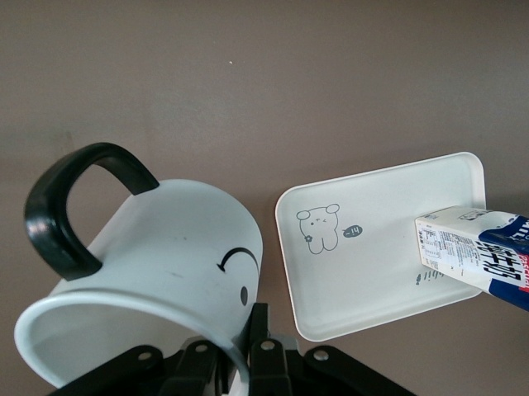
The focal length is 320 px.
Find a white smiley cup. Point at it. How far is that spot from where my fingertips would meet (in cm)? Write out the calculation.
Where the fingertips would meet: at (247, 322), depth ≈ 16.4 cm
White smiley cup: at (168, 274), depth ≈ 11.8 cm
Forward = object depth − fingertip depth = 11.8 − 16.4 = -4.6 cm
Right of the fingertips ≈ -2.6 cm
Down from the fingertips ≈ -3.5 cm
Distance = √(forward² + right² + down²) = √((-4.6)² + (-2.6)² + (-3.5)²) = 6.3 cm
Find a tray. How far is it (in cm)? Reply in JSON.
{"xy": [357, 275], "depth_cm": 44.7}
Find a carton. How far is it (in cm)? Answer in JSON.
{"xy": [478, 247], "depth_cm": 35.7}
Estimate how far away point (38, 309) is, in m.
0.114
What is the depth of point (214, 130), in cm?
38.9
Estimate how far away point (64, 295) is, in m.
0.109
